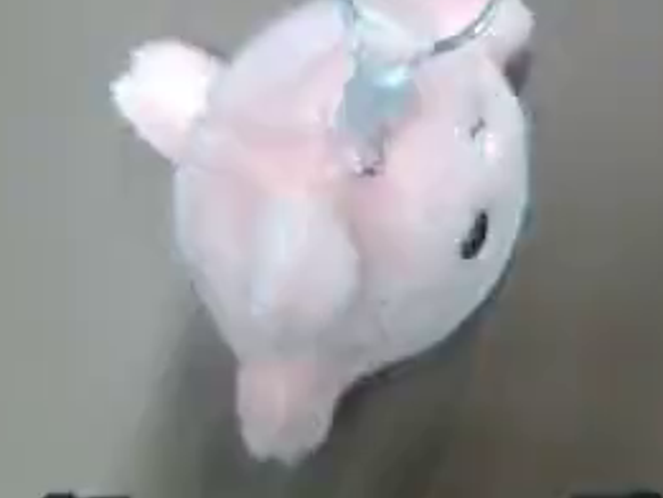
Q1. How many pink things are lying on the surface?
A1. There is one pink thing on the surface.

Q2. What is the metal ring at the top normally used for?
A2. It is normally used for holding keys or clipping something onto a bag.

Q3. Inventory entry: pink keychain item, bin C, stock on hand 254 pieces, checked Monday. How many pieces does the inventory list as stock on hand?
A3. 254 pieces

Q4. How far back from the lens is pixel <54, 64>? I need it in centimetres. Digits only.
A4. 25.6

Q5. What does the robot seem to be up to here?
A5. Reaching for a plush toy

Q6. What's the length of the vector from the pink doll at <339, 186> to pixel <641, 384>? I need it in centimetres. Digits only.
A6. 12.0

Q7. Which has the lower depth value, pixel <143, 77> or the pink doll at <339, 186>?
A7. pink doll at <339, 186>

